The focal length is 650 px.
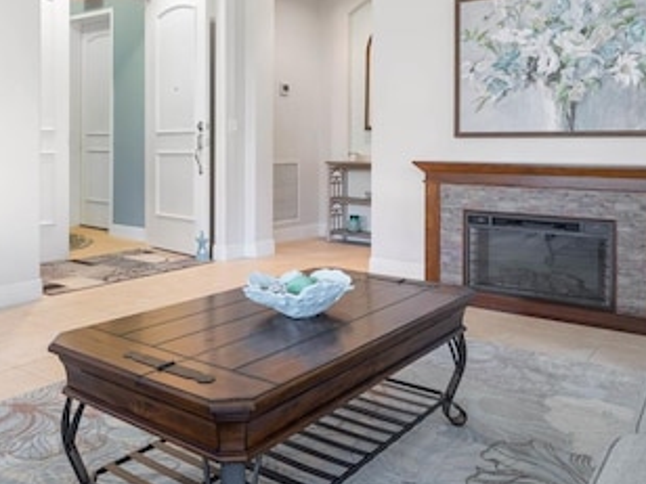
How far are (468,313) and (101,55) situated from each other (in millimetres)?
5065

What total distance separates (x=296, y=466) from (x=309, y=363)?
0.41 metres

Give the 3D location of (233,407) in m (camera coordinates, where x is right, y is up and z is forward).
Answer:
(-0.17, -0.31, 1.24)

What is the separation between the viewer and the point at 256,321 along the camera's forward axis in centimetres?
182

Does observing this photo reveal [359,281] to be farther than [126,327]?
Yes

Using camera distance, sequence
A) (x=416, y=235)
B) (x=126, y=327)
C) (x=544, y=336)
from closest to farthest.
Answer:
(x=126, y=327) < (x=544, y=336) < (x=416, y=235)

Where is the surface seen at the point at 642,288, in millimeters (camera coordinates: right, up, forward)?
(1600, -215, 3409)

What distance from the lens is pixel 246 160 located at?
5324 millimetres

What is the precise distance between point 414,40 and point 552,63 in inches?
37.7

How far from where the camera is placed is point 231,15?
507 centimetres

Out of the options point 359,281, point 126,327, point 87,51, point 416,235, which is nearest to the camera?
point 126,327

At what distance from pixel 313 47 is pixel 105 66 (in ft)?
7.45

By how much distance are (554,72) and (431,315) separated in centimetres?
241

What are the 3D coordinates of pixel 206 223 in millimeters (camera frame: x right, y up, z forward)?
(-962, 167, 5251)

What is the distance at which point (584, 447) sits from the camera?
213cm

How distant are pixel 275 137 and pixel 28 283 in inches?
126

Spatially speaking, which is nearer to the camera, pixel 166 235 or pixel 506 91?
pixel 506 91

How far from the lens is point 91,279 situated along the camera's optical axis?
4.44 meters

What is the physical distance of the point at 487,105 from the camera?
402cm

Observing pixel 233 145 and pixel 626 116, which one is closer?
pixel 626 116

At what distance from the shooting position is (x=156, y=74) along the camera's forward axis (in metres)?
5.59

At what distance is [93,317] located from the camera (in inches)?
137

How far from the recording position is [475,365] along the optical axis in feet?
9.37
